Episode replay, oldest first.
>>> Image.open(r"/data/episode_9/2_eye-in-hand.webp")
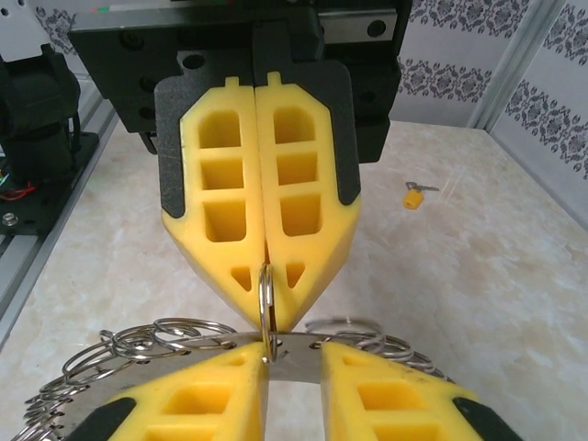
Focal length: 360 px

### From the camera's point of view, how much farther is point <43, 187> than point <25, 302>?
9.5 centimetres

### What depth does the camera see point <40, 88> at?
34.9 centimetres

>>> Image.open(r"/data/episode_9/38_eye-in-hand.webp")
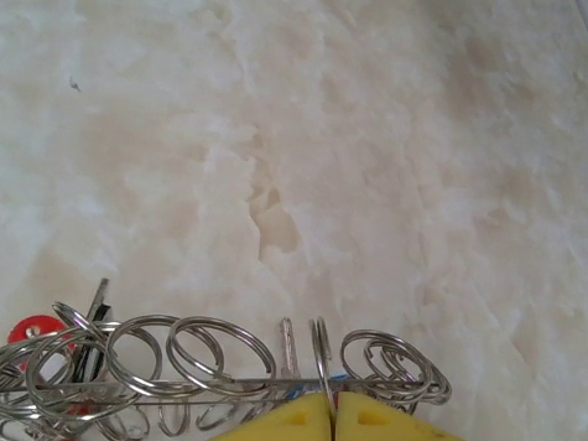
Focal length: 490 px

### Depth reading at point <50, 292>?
22.4 centimetres

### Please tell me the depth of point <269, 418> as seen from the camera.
7.9 centimetres

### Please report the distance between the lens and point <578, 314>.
35.7 centimetres

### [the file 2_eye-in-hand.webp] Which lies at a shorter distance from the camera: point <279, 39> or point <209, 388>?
point <209, 388>

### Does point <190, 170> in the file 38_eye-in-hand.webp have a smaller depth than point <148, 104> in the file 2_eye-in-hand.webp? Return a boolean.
false

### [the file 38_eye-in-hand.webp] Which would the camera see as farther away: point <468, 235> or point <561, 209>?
point <561, 209>

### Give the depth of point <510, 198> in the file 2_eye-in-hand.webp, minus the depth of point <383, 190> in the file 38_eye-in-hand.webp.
24.9 centimetres

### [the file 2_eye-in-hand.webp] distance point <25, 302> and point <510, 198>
64.7 centimetres

